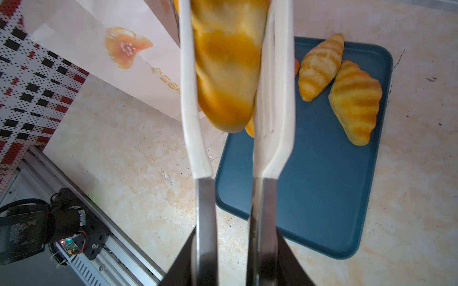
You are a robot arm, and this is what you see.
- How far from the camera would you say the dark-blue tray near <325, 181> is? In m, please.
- Approximately 0.295 m.
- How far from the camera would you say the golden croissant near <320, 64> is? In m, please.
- Approximately 0.294 m.
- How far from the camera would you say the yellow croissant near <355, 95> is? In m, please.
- Approximately 0.269 m.
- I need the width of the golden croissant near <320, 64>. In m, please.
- It measures about 0.065 m.
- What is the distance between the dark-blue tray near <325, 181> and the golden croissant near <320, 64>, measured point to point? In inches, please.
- Just about 7.9 in.
